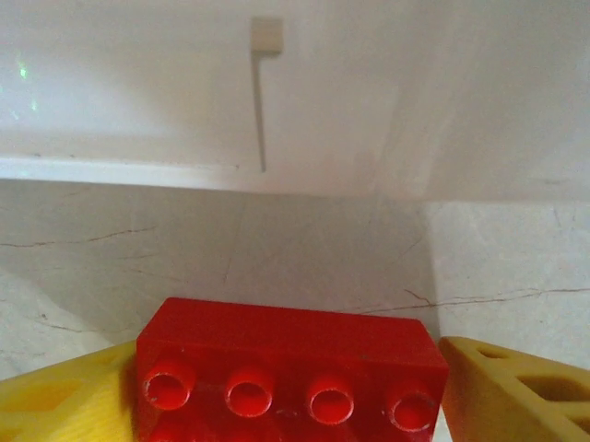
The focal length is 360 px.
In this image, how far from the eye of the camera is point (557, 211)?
0.083 m

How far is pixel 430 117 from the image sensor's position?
0.255ft

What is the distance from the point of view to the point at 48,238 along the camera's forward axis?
0.087 metres

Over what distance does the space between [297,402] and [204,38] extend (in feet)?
0.255

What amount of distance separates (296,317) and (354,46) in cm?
6.1

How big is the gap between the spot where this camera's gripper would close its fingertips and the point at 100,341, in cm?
5.1

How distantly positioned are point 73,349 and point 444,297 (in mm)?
97

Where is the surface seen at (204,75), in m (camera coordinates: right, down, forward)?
(-0.018, -0.031, 0.076)

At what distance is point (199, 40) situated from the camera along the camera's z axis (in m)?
0.075

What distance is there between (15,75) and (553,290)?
13.3cm

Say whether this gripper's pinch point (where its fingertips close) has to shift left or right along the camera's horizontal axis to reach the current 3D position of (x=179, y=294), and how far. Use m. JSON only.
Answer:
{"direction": "left", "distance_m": 0.029}

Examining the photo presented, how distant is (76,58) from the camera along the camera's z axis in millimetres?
76

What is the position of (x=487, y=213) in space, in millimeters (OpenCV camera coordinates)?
(45, -2, 83)

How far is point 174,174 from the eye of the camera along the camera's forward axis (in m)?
0.082

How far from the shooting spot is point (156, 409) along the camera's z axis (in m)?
0.076

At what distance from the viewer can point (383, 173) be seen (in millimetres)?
81

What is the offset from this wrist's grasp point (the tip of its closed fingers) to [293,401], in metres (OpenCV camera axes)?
(-0.001, 0.002, -0.019)

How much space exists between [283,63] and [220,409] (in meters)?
0.073

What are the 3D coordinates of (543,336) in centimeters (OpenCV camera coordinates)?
(6.4, 2.9, 9.1)

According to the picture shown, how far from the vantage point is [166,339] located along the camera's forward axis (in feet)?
0.238

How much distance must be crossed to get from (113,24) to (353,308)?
83 mm
